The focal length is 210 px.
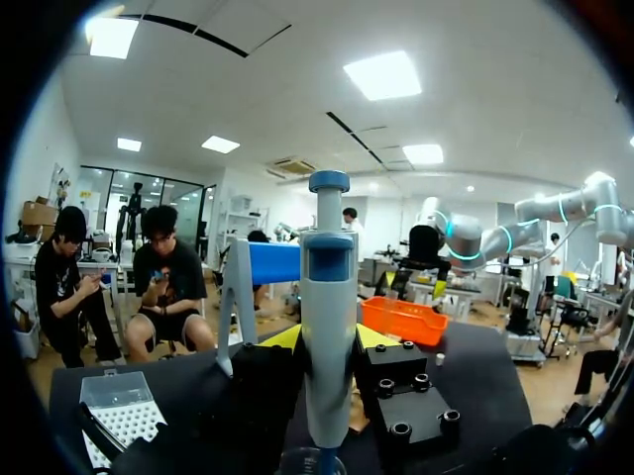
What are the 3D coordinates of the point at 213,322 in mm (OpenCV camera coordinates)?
(-1334, 874, 2103)

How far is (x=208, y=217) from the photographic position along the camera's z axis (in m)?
5.137

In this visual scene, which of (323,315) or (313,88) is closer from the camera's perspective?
(323,315)

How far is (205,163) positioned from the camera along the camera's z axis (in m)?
4.113

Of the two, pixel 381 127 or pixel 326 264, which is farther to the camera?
pixel 381 127

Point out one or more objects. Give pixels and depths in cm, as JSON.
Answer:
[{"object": "pipette", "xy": [328, 326], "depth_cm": 8.5}]

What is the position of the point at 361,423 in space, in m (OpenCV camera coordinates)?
(0.052, 0.272, 0.239)

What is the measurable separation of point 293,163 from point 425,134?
2681 millimetres

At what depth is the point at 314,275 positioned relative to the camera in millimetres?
87

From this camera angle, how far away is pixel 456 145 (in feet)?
7.883

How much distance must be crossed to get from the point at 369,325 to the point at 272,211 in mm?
5274

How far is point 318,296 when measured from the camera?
0.285 feet

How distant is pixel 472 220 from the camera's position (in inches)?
19.17

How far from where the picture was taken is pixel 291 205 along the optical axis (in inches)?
238.24

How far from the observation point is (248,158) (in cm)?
391.3

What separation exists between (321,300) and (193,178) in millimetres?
6239

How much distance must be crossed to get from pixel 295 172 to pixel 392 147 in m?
2.460

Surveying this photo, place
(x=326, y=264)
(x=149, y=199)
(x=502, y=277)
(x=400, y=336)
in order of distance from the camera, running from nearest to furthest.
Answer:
1. (x=326, y=264)
2. (x=400, y=336)
3. (x=502, y=277)
4. (x=149, y=199)
